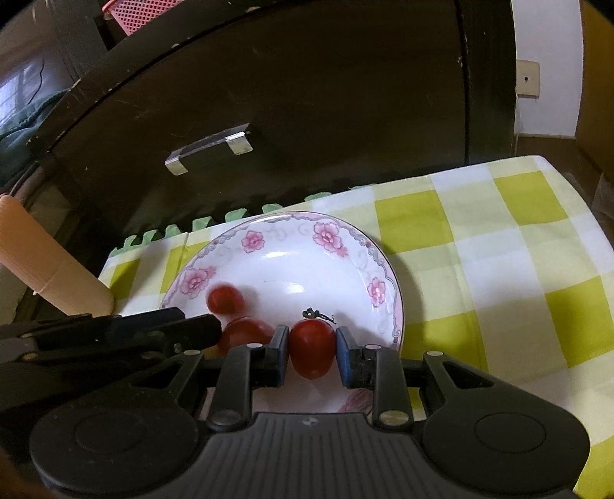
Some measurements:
[request] What is the Euclidean distance between the stemmed tomato at [312, 352] and point [405, 240]?
(A) 12.1 cm
(B) 17.6 cm
(C) 25.7 cm
(D) 8.3 cm
[reply] A
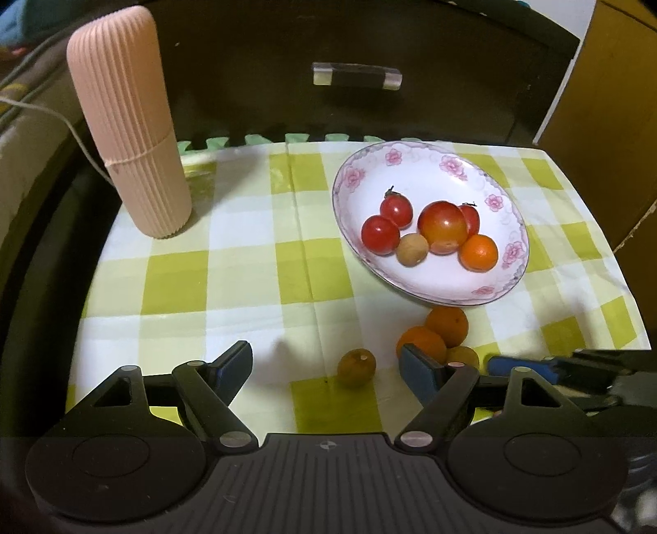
[request] What is the Euclidean distance between the brown fruit at [356, 367] and the checked cloth at [246, 267]?
(A) 6.7 cm
(B) 11.4 cm
(C) 19.3 cm
[reply] B
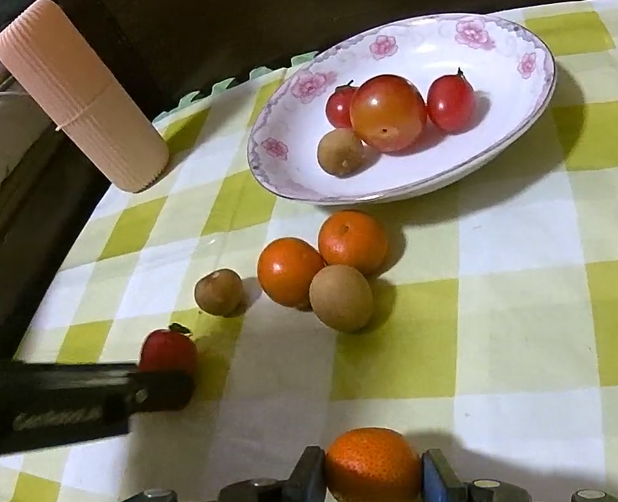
[request] What is the Euclidean distance between the big tomato at [387, 112] and the orange at [373, 478]?
(A) 34.7 cm
(B) 18.3 cm
[reply] B
